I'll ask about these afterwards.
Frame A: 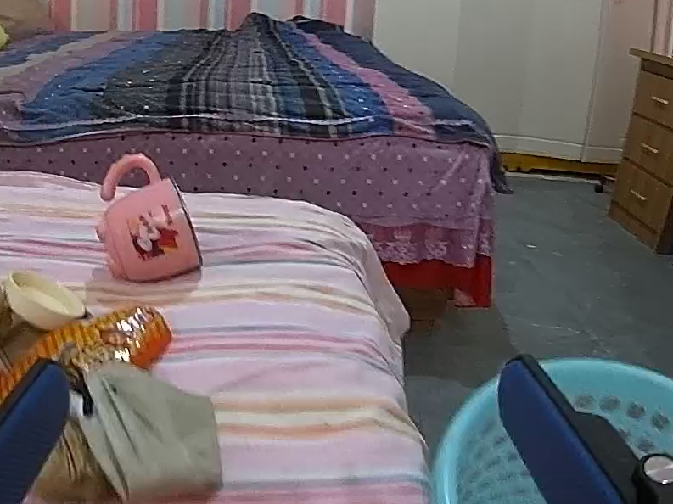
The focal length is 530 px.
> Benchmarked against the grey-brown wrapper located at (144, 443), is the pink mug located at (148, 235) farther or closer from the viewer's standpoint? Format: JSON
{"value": "farther"}
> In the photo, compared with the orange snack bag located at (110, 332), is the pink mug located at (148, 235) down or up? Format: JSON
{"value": "up"}
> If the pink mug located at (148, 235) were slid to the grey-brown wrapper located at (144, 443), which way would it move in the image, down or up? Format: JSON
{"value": "down"}
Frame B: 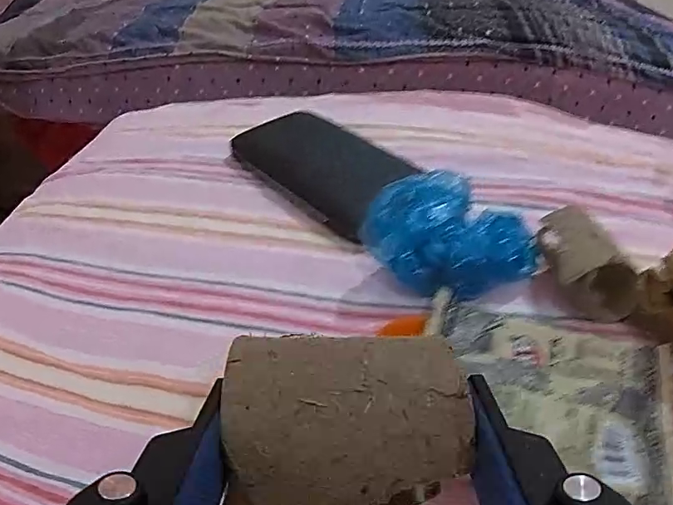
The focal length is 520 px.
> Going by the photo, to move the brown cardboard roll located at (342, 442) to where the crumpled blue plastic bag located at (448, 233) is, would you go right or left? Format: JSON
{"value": "right"}
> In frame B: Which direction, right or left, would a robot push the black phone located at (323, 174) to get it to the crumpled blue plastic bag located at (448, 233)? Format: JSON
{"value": "right"}
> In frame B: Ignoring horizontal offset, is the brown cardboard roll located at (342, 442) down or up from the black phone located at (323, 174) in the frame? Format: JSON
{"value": "down"}
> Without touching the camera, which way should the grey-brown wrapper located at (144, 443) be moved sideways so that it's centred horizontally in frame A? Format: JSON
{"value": "right"}
